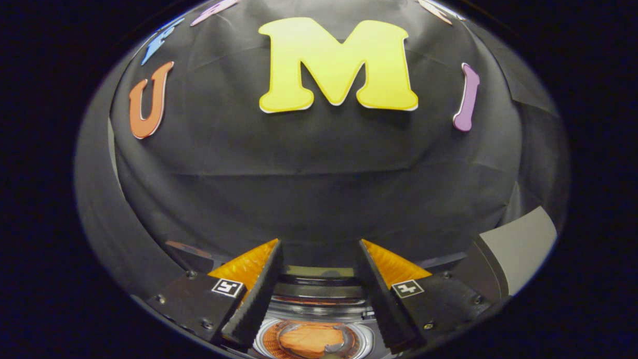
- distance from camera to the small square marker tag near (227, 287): 60 millimetres.
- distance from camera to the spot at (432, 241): 582 millimetres.
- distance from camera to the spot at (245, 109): 338 millimetres.
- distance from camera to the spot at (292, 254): 581 millimetres.
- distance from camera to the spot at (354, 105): 343 millimetres.
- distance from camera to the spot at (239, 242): 559 millimetres.
